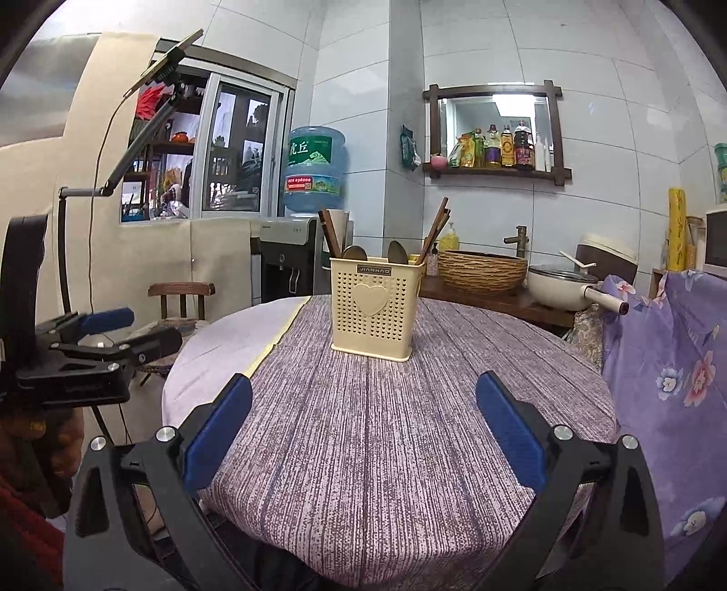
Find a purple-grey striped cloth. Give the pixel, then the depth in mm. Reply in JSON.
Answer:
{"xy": [386, 432], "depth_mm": 267}

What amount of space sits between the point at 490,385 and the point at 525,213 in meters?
1.343

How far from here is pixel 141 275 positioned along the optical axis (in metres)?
0.787

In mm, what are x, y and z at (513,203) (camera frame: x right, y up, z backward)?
(734, 444, -1165)

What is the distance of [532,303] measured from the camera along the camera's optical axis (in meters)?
0.860

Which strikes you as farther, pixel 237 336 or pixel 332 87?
pixel 332 87

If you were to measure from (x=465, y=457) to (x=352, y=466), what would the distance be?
4.27 inches

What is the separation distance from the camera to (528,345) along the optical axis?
50.0 cm

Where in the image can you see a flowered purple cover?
[673,364]

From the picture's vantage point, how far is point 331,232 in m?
0.439

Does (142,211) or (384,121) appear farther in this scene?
(384,121)

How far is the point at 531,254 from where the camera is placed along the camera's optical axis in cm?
115.4

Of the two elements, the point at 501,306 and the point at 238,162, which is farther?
the point at 238,162

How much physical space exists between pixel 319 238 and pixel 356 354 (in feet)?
2.324

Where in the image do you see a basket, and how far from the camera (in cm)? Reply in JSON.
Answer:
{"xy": [482, 271], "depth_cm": 92.3}

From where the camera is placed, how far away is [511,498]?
0.163 metres

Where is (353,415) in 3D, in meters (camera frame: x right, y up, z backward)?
(-0.010, -0.136, -0.294)

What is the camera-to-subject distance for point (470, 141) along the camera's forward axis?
3.776ft

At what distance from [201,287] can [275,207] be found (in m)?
0.617

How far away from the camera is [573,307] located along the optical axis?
2.380 ft
